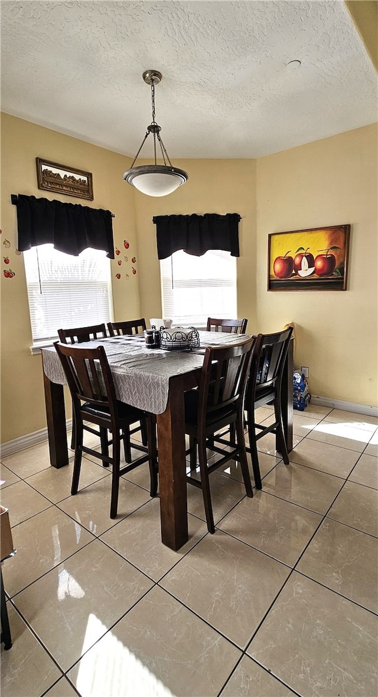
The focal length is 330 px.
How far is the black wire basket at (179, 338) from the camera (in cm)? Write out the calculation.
Edges: (159, 340), (199, 338)
Physical span ≈ 27.9 cm
Span in pixels = √((199 − 159)² + (340 − 338)²) = 40 px
Distance = focal length × physical span / span in pixels = 330 × 27.9 / 40 = 230.2 cm
